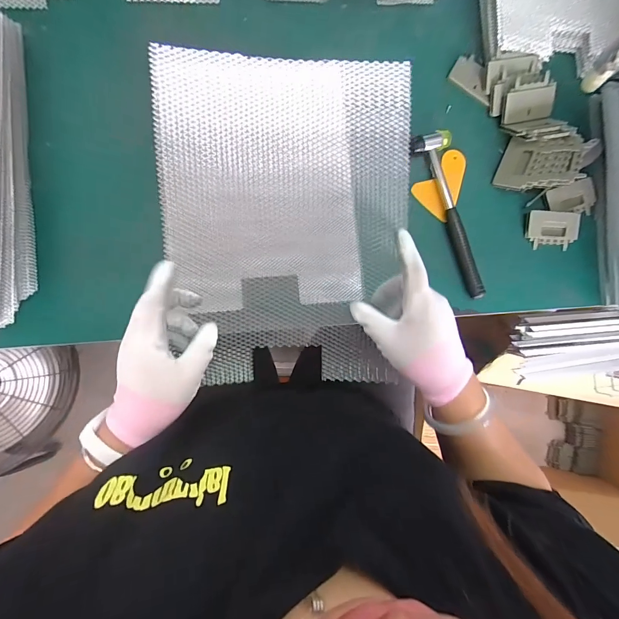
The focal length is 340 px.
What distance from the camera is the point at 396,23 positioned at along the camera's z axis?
50.2 centimetres

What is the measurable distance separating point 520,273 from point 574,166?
6.55 inches

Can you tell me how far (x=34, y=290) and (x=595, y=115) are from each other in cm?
84.3

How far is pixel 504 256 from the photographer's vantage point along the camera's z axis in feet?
1.83

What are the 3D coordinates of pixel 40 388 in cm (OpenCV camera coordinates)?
(-69.6, 20.5, 89.0)

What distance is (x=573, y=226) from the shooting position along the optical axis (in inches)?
20.67

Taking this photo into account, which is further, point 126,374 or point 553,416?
point 553,416

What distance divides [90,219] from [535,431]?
1304 mm

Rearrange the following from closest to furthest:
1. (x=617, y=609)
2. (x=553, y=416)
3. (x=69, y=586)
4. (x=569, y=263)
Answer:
1. (x=617, y=609)
2. (x=69, y=586)
3. (x=569, y=263)
4. (x=553, y=416)

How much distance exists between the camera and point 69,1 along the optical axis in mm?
436

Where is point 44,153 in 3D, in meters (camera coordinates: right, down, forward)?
(-0.328, -0.192, 0.425)

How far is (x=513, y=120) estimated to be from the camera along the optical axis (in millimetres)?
511

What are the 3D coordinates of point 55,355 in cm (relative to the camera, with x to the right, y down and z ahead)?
(-67.9, 12.4, 91.9)

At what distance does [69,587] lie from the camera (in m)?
0.22

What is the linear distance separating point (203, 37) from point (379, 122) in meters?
0.32

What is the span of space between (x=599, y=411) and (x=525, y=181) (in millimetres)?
1040

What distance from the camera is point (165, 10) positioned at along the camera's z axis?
458 mm

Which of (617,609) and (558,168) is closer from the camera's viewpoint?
(617,609)

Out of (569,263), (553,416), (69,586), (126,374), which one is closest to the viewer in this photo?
(69,586)

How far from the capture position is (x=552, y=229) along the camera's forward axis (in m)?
0.52

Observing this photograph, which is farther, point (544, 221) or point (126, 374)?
point (544, 221)

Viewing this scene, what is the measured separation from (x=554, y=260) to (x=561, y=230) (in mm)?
47

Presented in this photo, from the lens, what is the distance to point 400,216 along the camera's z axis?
0.36m
